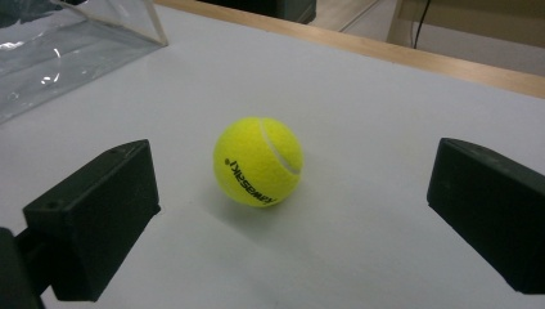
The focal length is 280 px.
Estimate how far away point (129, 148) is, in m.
0.081
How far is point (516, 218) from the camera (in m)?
0.064
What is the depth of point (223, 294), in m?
0.177
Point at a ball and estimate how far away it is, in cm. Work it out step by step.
Position in the image: (257, 160)
Edges: (258, 117), (258, 206)
Size in pixels = 206 - 117 = 89 px
True size ≈ 6.2 cm
Distance from the camera = focal length * true size / size in pixels = 280 * 6.2 / 89 = 19.5 cm
